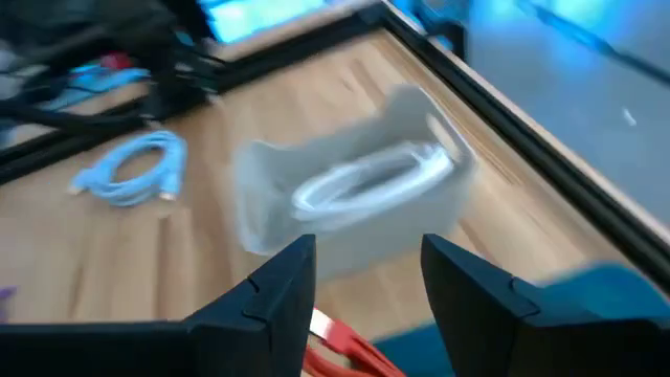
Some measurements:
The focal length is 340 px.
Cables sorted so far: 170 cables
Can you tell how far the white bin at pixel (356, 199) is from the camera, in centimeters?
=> Approximately 24.7 centimeters.
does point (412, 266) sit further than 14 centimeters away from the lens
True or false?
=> True.
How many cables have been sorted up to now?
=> So far, 170 cables have been sorted.
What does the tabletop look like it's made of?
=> Light-coloured wood
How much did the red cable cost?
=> I can't tell the price of the red cable from a photo.
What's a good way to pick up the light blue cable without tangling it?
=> Grip the whole coil together
